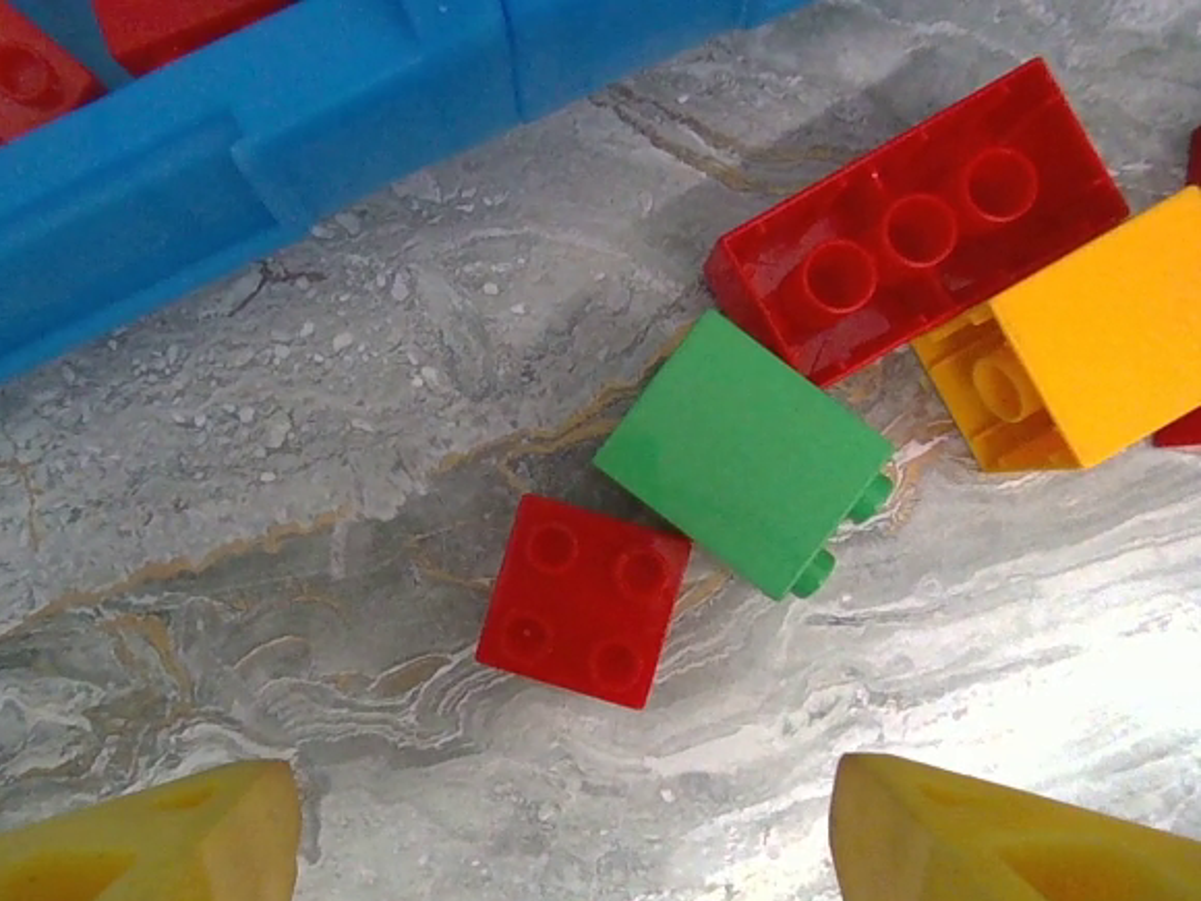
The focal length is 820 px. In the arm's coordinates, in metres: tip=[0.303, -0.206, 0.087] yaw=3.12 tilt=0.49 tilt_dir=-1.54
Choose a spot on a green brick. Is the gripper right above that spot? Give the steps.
Green brick: pixel (734, 446)
Where the gripper would land: (568, 708)
Error right in the picture ≈ 0.027 m
Error up in the picture ≈ 0.045 m
Picture right, in the arm's axes = (cos(yaw), sin(yaw)) = (cos(3.12), sin(3.12)) = (-1.000, 0.022)
Picture up, in the arm's axes = (-sin(yaw), cos(yaw)) = (-0.022, -1.000)
Move = error right * picture right + error up * picture up = 0.027 * (-1.000, 0.022) + 0.045 * (-0.022, -1.000) = (-0.028, -0.044) m
Goal = tip + move = (0.303, -0.206) + (-0.028, -0.044) = (0.275, -0.250) m
Distance to move = sqrt((-0.028)^2 + (-0.044)^2) = 0.052 m
Lined up (within 0.02 m)? 0.052 >= 0.02, so no
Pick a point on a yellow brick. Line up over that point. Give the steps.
Yellow brick: pixel (1079, 361)
Where the gripper would land: (568, 708)
Error right in the picture ≈ 0.082 m
Error up in the picture ≈ 0.058 m
Picture right, in the arm's axes = (cos(yaw), sin(yaw)) = (cos(3.12), sin(3.12)) = (-1.000, 0.022)
Picture up, in the arm's axes = (-sin(yaw), cos(yaw)) = (-0.022, -1.000)
Move = error right * picture right + error up * picture up = 0.082 * (-1.000, 0.022) + 0.058 * (-0.022, -1.000) = (-0.083, -0.056) m
Goal = tip + move = (0.303, -0.206) + (-0.083, -0.056) = (0.220, -0.262) m
Distance to move = sqrt((-0.083)^2 + (-0.056)^2) = 0.100 m
Lined up before moving (within 0.02 m)? 0.100 >= 0.02, so no
